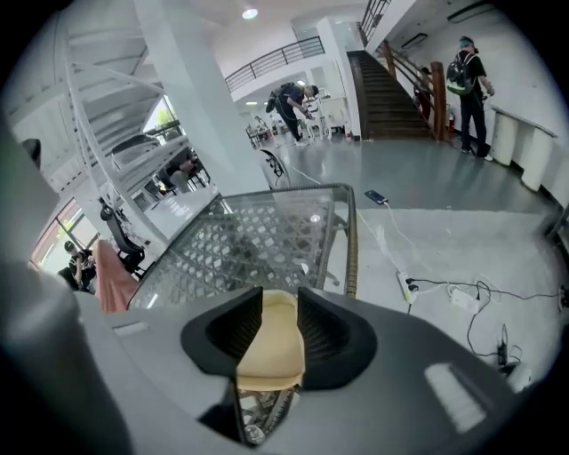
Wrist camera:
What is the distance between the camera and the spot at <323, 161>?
Estimated at 148.8 cm.
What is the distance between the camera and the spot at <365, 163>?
Estimated at 115.2 cm.
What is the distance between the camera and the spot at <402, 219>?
Estimated at 59.4 cm.
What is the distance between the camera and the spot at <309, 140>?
Estimated at 246.9 cm.
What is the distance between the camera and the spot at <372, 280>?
Estimated at 47.0 cm.
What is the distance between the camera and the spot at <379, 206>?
Estimated at 71.2 cm.
